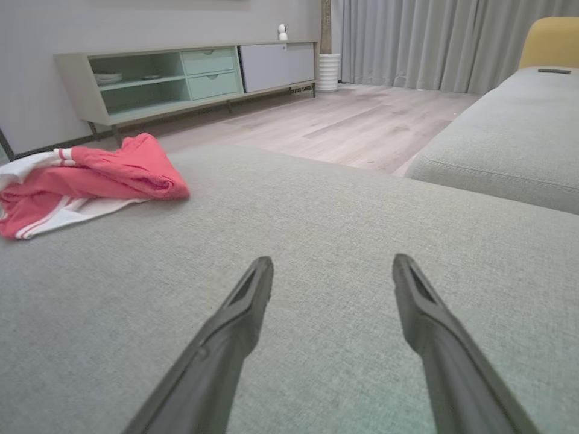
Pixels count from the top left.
- What's the as-the-crow-flies distance from point (188, 64) to point (540, 347), in cm? Return JSON.
- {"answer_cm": 237.3}
- Depth estimate for point (470, 60), please. In cm, please. Return JSON.
- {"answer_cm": 307.3}
- What's the distance from my viewpoint to point (540, 347), in cm? Return JSON.
- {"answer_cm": 14.1}
- Range to point (188, 64), in cm? Return JSON.
- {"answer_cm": 210.7}
- Point (553, 342) from point (238, 167), distance, in cm? Return JSON.
- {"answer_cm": 39.8}
- In terms of distance to the camera, which is greater: point (238, 167) or point (553, 342)? Return JSON.
- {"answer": "point (238, 167)"}
- 95 centimeters — is point (207, 98) closer than that to the camera? Return JSON.
- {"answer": false}
- camera to point (69, 405) distance pls
In cm, please. Return JSON.
- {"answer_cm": 16.6}
